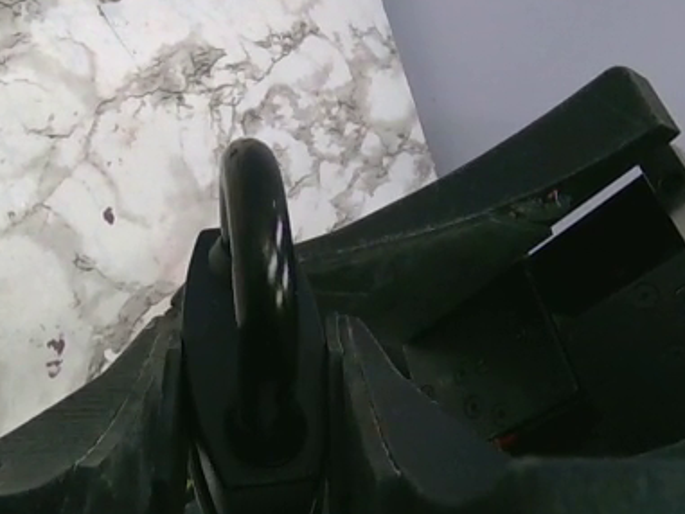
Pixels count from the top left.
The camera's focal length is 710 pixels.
Operator: Camera distance of the surface at (337, 166)?
Robot: Estimated at 60.3 cm.
Operator: Depth estimate for the surface at (205, 376), please.
Robot: It's roughly 12.2 cm from the lens.
Operator: How far does the camera sit from the surface at (565, 49)?
Robot: It's about 70.3 cm away.
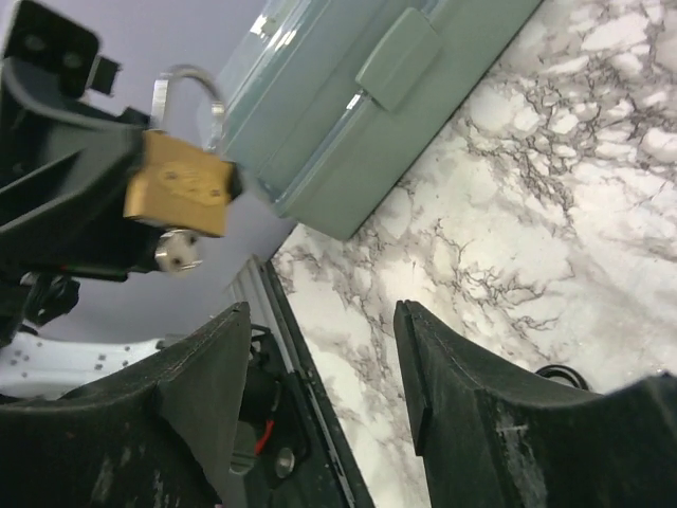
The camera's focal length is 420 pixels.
Operator: Camera distance of the surface at (326, 334)?
Robot: Estimated at 49.7 cm.
Operator: Depth estimate for the surface at (19, 292), please.
Robot: It's roughly 23.9 cm from the lens.
Operator: How far does the camera sit from the surface at (415, 383)?
Robot: It's about 11.5 cm away.
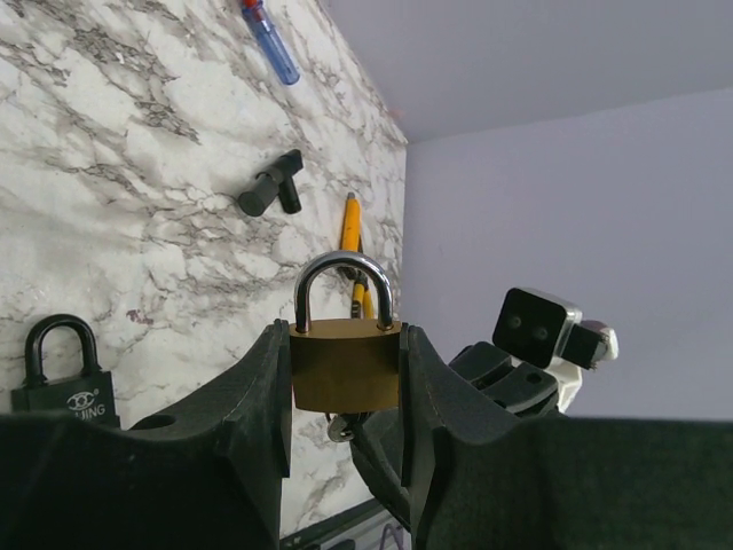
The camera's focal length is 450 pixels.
Operator: Camera distance of the surface at (239, 324)?
Robot: Estimated at 45.1 cm.
Operator: Depth estimate for the surface at (60, 207), please.
Robot: It's roughly 29.3 cm from the lens.
Operator: How far does the camera sit from the surface at (307, 33)?
Robot: It's about 60.4 cm away.
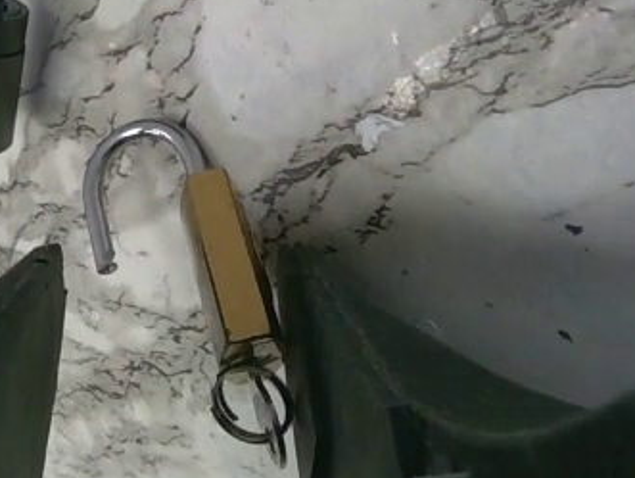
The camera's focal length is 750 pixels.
Operator: Camera distance of the surface at (315, 256)?
Robot: Estimated at 13.4 cm.
Operator: Depth estimate for the surface at (56, 450), please.
Robot: It's roughly 26.0 cm from the lens.
Operator: How far does the camera sit from the surface at (305, 208)?
Robot: It's about 15.1 cm away.
